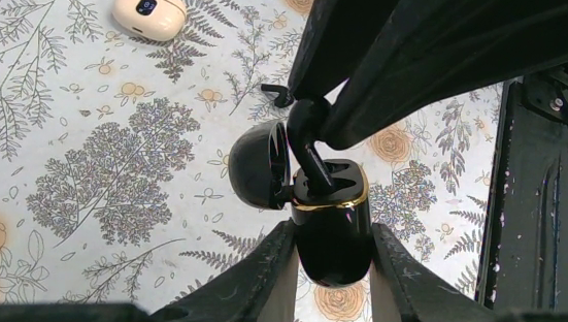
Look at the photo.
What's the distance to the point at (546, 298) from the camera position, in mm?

The point at (546, 298) has a depth from the camera of 363 mm.

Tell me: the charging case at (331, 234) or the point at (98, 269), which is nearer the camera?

Checking the charging case at (331, 234) against the point at (98, 269), the one with less depth is the charging case at (331, 234).

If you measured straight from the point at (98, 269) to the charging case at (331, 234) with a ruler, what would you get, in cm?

The straight-line distance between the point at (98, 269) and the charging case at (331, 234) is 23.4 cm.

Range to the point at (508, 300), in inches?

From the viewpoint of this photo, the point at (508, 300) is 14.0 in away.

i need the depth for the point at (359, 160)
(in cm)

The estimated depth of the point at (359, 160) from the camera is 38.4 cm.

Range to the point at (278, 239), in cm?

Along the camera's viewing axis, the point at (278, 239) is 12.3 cm out.

